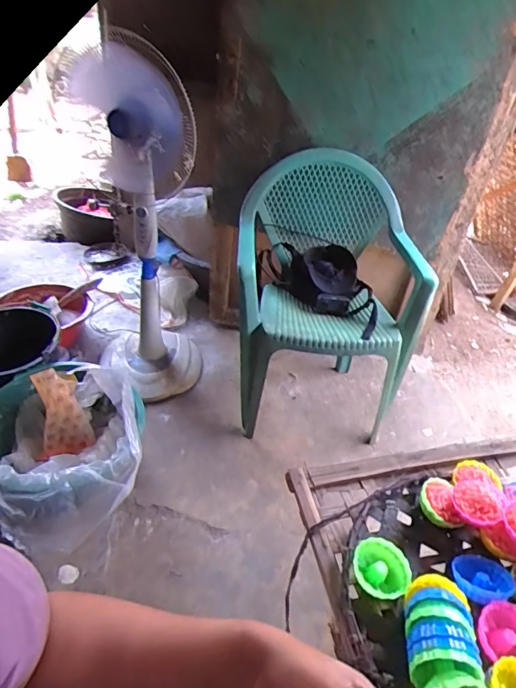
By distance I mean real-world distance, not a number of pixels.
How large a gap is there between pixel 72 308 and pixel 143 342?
0.373m

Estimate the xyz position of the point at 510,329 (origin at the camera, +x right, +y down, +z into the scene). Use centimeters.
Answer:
(128.7, -7.4, 232.1)

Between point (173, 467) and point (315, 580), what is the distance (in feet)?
1.724

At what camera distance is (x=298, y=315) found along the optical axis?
1.419 m

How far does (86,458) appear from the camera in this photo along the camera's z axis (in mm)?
1227

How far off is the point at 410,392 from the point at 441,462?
1177 millimetres

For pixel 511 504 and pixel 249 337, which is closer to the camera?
pixel 511 504

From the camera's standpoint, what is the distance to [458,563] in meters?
0.513

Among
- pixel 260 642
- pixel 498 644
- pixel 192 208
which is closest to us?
pixel 260 642

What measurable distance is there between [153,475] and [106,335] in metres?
0.708

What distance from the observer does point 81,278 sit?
2.176 m

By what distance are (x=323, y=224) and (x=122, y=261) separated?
3.712 feet

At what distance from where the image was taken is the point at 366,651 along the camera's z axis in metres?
0.434

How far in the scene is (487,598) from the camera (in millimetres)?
472

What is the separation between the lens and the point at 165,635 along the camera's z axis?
387 mm

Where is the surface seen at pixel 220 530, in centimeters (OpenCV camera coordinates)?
(-10.1, 50.3, 122.9)

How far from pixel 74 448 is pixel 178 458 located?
315 millimetres

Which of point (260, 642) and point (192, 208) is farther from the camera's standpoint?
point (192, 208)

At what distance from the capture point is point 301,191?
1.504 m

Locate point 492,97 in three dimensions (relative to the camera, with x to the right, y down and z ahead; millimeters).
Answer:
(692, -727, 1343)

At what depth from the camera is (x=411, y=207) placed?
158.7 centimetres

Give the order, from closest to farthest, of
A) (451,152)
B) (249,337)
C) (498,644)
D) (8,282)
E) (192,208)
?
(498,644) < (249,337) < (451,152) < (192,208) < (8,282)

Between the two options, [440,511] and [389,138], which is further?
[389,138]
